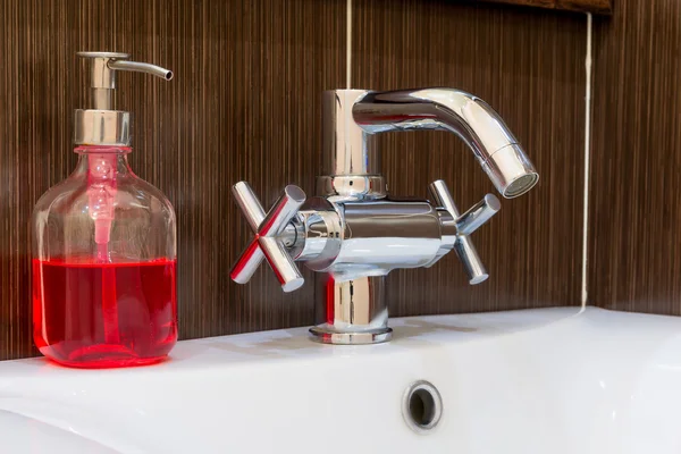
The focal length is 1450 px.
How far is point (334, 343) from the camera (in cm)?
90.4
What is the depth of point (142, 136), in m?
0.882
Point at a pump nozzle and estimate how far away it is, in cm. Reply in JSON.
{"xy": [102, 100], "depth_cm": 80.5}
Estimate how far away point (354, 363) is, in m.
0.858
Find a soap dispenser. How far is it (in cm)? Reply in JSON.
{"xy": [104, 243], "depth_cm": 80.4}
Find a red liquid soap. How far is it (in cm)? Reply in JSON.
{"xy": [104, 312], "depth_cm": 79.6}
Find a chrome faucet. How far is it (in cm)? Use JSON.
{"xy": [368, 211], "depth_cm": 88.6}
